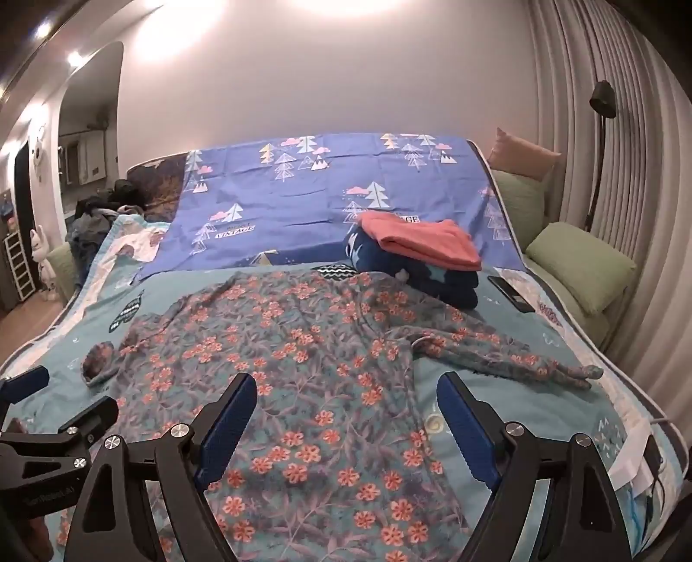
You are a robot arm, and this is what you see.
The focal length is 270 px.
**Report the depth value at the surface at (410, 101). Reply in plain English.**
In this image, the depth of the surface at (410, 101) is roughly 1058 millimetres.

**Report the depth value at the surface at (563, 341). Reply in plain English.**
In this image, the depth of the surface at (563, 341) is roughly 426 millimetres.

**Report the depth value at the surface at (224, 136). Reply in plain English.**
In this image, the depth of the surface at (224, 136) is roughly 1099 millimetres.

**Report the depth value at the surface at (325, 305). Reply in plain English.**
In this image, the depth of the surface at (325, 305) is roughly 428 millimetres.

